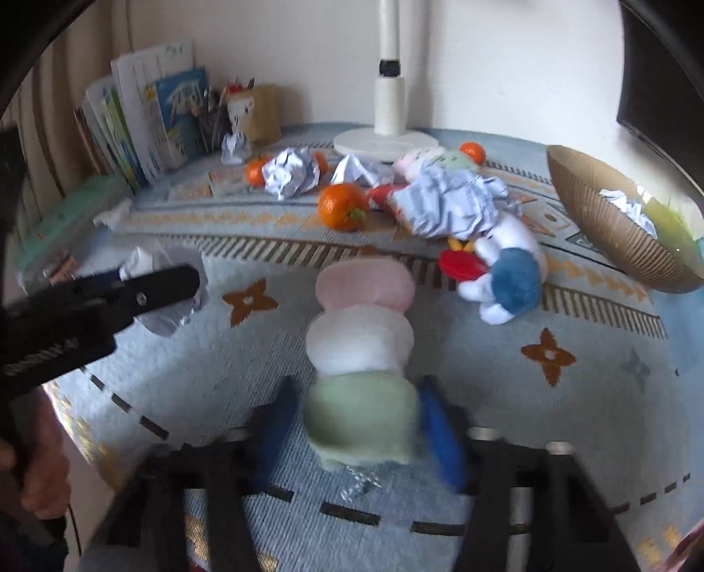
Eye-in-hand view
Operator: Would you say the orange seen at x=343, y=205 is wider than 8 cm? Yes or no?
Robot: no
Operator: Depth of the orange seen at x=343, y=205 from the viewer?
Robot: 19.1 cm
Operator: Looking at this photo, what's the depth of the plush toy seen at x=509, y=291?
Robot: 13.1 cm
